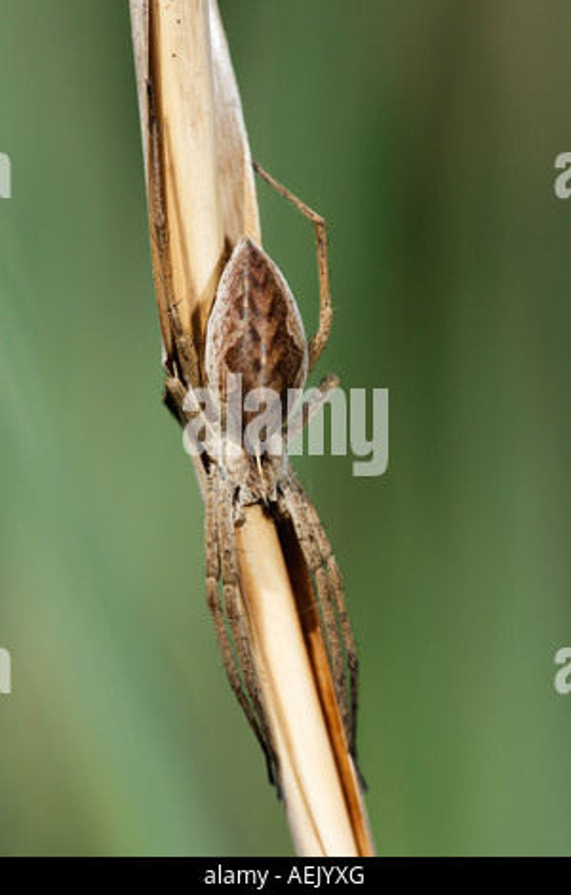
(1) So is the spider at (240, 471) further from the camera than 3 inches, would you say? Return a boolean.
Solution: True
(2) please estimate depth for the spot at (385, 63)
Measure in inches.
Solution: Somewhere near 3.5 inches.
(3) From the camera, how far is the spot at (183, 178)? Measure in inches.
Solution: The spot at (183, 178) sits about 2.9 inches away.
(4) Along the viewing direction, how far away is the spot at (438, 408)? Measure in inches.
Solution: Estimated at 3.4 inches.
